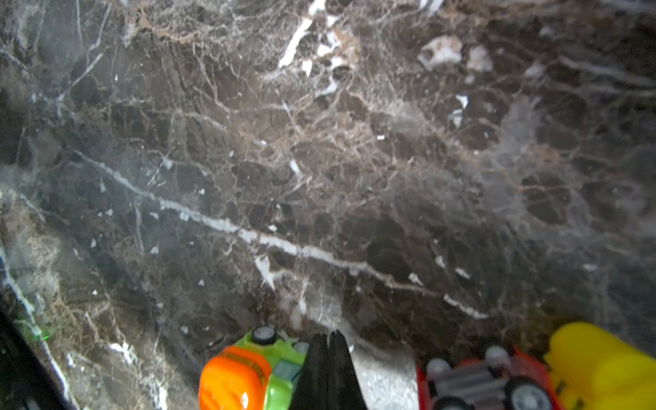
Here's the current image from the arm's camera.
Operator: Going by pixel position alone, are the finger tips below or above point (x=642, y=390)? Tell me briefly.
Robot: The finger tips appear above point (x=642, y=390) in the frame.
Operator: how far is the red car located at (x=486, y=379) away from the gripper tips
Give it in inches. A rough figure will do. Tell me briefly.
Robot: The distance separating the red car located at (x=486, y=379) from the fingertips is 2 inches.
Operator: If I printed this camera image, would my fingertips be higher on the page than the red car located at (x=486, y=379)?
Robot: Yes.
